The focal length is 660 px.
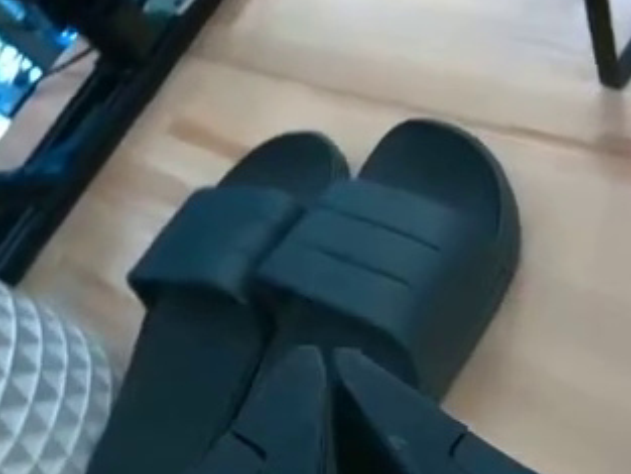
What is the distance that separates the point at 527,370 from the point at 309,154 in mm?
167

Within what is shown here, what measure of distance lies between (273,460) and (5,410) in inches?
11.61

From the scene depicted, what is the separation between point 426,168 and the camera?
0.329m

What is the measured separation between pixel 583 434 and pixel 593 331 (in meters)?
0.044

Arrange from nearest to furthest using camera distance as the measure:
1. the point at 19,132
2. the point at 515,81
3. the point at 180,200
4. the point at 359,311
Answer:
the point at 359,311 < the point at 515,81 < the point at 180,200 < the point at 19,132

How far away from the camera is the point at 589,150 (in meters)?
0.324

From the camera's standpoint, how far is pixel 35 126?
1.964 feet

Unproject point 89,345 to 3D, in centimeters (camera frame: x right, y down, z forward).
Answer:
(-13.5, 6.5, 38.5)

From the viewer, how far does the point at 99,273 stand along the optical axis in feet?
1.547

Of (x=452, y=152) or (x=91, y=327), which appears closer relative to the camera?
(x=452, y=152)

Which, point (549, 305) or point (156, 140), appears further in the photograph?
point (156, 140)

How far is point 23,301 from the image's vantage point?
0.356 metres

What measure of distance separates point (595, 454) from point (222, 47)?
403mm

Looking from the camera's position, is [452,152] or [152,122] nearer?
[452,152]

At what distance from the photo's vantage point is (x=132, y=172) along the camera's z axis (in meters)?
0.510

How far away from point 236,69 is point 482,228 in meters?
0.281

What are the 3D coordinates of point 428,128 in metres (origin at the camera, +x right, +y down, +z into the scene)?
(0.056, -0.054, 0.337)

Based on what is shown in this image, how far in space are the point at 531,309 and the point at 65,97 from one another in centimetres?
46.4

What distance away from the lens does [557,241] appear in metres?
0.309

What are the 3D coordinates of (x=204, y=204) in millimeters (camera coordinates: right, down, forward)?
(-61, -17, 359)

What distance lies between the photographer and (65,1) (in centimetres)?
47.7

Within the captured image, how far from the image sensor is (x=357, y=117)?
16.26 inches

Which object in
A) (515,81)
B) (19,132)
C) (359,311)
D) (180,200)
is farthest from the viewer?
(19,132)
